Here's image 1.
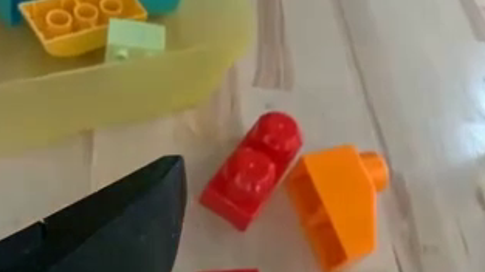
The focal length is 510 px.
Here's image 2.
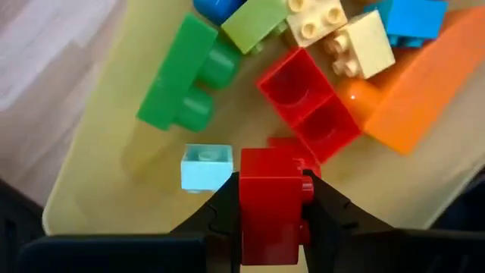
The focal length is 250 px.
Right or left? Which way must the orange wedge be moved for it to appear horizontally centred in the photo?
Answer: Left.
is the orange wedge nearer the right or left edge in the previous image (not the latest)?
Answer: Right.
